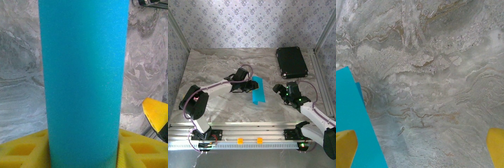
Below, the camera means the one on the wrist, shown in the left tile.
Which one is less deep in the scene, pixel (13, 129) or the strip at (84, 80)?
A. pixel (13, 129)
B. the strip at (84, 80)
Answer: B
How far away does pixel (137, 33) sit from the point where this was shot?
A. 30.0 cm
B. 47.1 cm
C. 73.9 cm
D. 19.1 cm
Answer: A
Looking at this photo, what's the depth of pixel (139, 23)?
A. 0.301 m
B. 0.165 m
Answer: A
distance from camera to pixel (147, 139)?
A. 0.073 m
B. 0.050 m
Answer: A
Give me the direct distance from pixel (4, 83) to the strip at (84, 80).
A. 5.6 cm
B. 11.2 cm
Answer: B
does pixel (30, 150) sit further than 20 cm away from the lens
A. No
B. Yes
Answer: A
